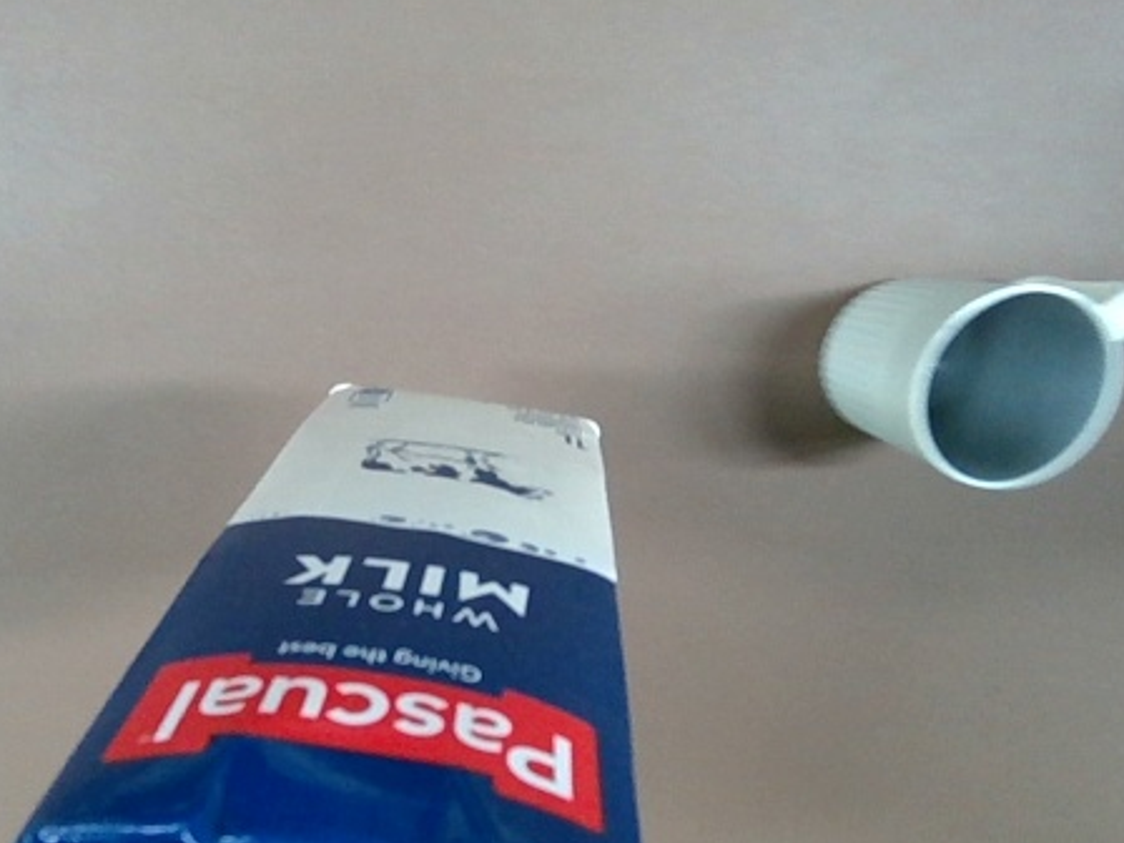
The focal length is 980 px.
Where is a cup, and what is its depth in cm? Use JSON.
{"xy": [992, 382], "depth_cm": 44.9}
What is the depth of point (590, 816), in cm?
10.2
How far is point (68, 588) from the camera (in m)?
0.495
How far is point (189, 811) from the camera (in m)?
0.095
